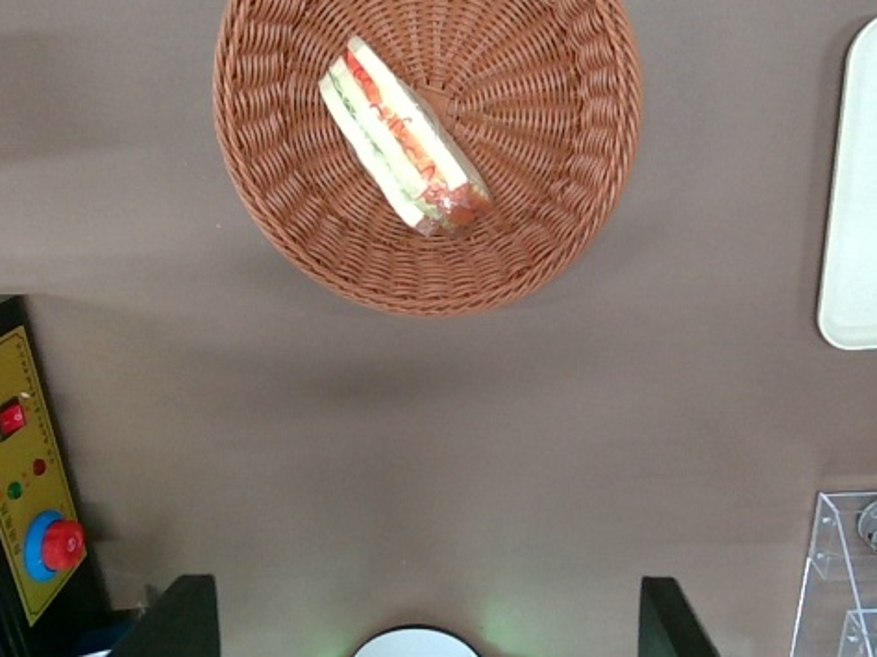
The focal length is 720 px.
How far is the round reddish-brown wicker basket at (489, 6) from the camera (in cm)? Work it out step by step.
True span ≈ 29.0 cm
Edges: (215, 110), (639, 110)
Span in the image = 639 - 215 = 424 px
Distance from the camera = focal length · true span / span in the image = 720 · 29.0 / 424 = 49.2 cm
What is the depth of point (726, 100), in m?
0.546
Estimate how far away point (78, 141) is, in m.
0.548
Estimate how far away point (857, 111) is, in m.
0.549
